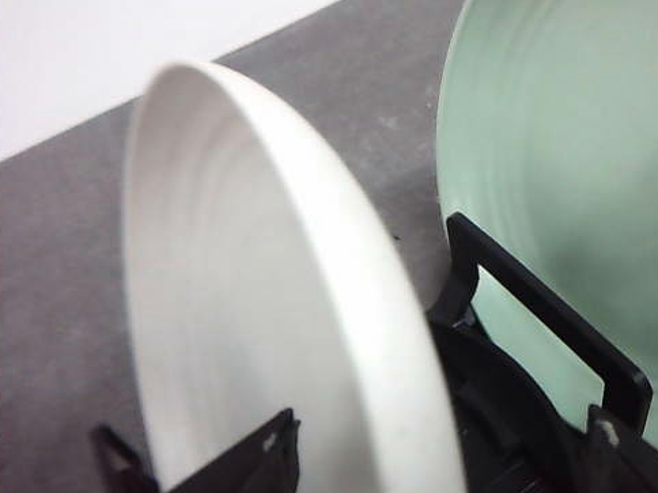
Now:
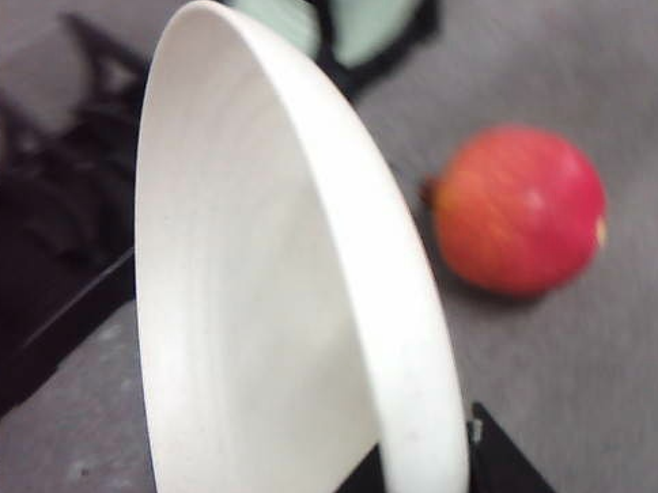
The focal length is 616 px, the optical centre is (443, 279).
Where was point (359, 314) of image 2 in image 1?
moved
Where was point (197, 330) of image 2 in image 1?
out of view
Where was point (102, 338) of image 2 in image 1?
out of view
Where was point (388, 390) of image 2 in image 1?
moved
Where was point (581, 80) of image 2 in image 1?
out of view
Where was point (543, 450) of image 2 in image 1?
out of view
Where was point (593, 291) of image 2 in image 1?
out of view
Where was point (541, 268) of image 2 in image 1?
out of view
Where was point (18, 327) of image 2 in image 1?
out of view
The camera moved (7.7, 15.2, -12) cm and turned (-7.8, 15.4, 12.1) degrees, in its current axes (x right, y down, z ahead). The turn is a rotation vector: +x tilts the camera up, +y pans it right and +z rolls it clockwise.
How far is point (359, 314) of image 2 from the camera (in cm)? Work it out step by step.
Match in image 1: it moved, so can't triangulate
Depth: about 8.3 cm
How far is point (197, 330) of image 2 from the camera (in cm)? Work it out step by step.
Match in image 1: out of view, so can't triangulate
Depth: about 22.5 cm
